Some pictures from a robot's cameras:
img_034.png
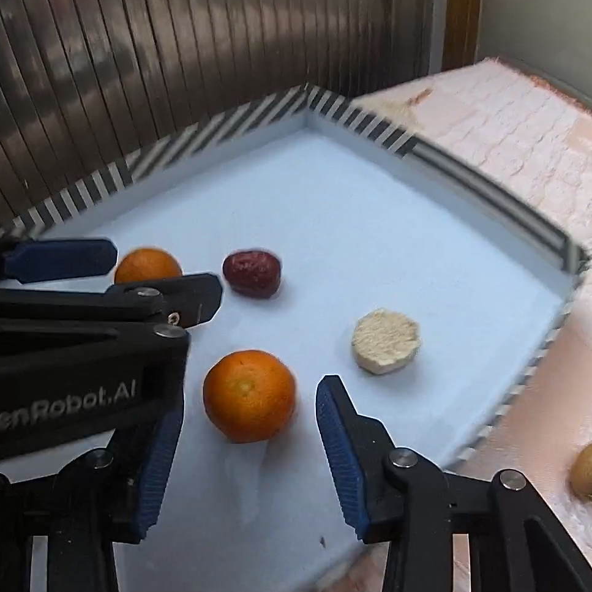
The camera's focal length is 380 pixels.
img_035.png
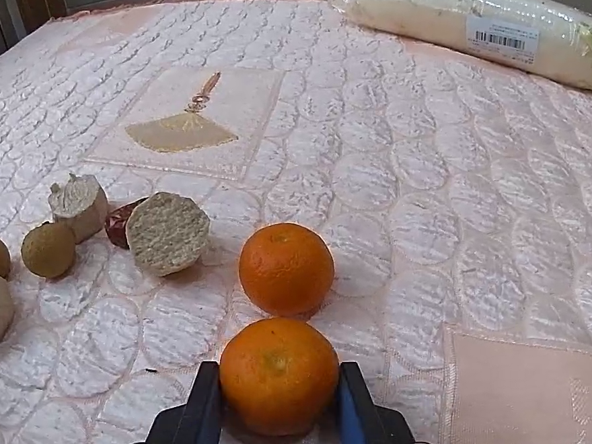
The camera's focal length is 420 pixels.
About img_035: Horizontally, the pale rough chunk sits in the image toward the left.
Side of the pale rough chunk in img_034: right.
